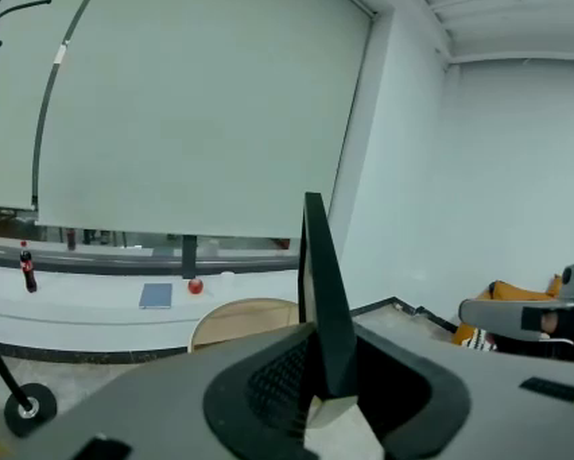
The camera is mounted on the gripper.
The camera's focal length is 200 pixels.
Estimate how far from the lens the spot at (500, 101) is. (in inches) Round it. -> 40 inches
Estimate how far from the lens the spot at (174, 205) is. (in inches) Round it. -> 39 inches
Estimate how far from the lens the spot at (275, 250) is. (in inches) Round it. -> 69 inches
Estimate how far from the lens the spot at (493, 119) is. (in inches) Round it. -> 43 inches
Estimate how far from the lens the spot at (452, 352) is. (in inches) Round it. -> 2 inches
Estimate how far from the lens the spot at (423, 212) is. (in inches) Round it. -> 68 inches
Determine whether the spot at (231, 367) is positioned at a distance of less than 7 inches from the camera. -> yep
